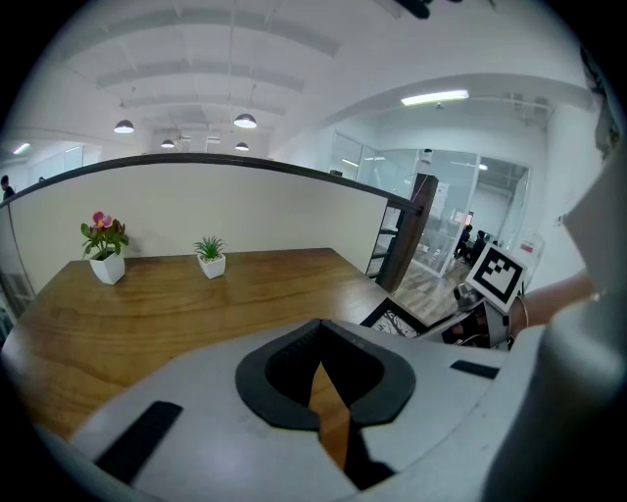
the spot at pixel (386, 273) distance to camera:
112 centimeters.
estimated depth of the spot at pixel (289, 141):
332 centimeters.
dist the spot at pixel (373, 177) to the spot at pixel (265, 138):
367 centimeters.
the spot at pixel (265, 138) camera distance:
404 centimeters.
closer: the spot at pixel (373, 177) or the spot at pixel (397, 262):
The spot at pixel (397, 262).
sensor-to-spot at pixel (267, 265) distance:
39 centimeters.
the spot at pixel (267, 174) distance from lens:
38 centimeters.
